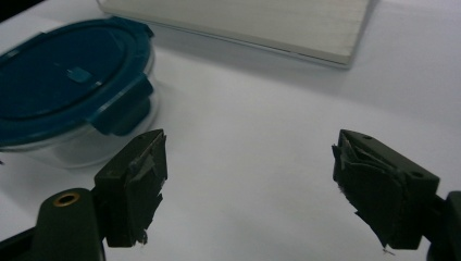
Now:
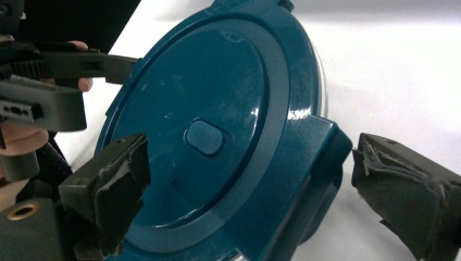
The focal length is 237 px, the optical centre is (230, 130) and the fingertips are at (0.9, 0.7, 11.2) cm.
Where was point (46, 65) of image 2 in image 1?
out of view
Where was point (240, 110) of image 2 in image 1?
[105, 66]
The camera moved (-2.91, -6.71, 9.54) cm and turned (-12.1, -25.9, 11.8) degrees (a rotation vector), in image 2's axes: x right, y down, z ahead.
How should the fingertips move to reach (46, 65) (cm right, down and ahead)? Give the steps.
Same point in image 1: out of view, so can't triangulate
Estimated depth ≈ 17.8 cm
Right of the camera ≈ -14.0 cm
Down from the camera ≈ -4.9 cm
From the fingertips = (right, down, depth) - fingertips = (-14.0, -4.9, 17.8) - (0.9, 0.7, 11.2) = (-14.9, -5.6, 6.6) cm
Would the fingertips close on that exact spot? no
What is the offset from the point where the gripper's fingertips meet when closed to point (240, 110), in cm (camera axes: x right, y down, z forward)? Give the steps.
Same point in image 1: (105, 66)
Lens distortion: small
With the camera's turn undone = (105, 66) rotated by (12.1, 25.9, -11.8) degrees = (203, 36)
Shift in y = 36 - 110 = -74 px
Pixels from centre = 36 - 130 = -94 px
Depth = (focal length * move down - pixels from centre * move ahead) / shift = (237 * (-6.71) - (-94) * 9.54) / (-74) = (-1590.27 - (-896.76)) / (-74) = -693.51 / (-74) = 9.4 cm
Right of the camera = (x - centre x) * depth / focal length = (240 - 230) * 9.4 / 237 = 0.4 cm
Down from the camera = (y - centre y) * depth / focal length = (110 - 130) * 9.4 / 237 = -0.8 cm
From the fingertips = (right, down, depth) - fingertips = (0.4, -0.8, 9.4) - (0.9, 0.7, 11.2) = (-0.5, -1.5, -1.8) cm
Would the fingertips close on that exact spot? no
